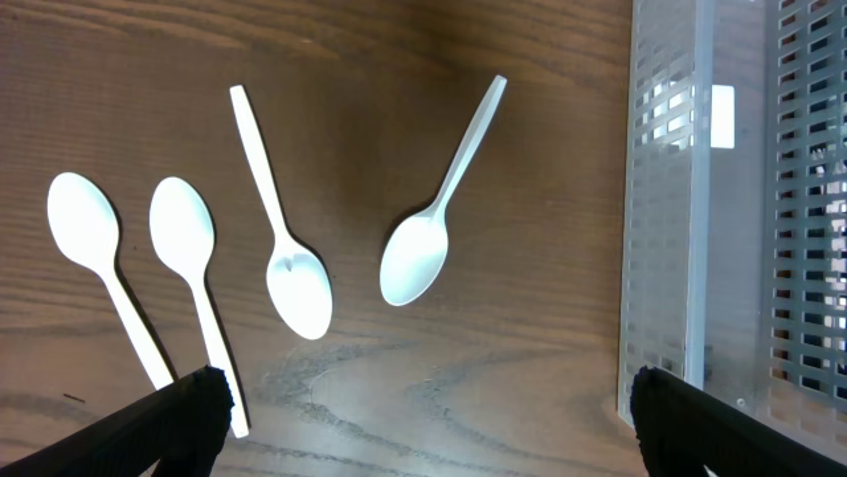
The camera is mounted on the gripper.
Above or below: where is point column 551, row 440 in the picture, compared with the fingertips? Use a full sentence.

Point column 551, row 440 appears below the fingertips in the picture.

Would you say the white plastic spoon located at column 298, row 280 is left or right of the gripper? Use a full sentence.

In the photo, the white plastic spoon located at column 298, row 280 is found to the left of the gripper.

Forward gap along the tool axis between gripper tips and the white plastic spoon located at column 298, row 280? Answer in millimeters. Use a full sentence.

To be level with the white plastic spoon located at column 298, row 280, the gripper must still advance 165 millimeters.

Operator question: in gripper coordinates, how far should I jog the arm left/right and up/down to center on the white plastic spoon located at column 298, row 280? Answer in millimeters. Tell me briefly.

It's 82 millimeters to the left and 73 millimeters down.

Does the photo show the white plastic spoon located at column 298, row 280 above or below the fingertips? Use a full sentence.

In the photo, the white plastic spoon located at column 298, row 280 is above the fingertips.

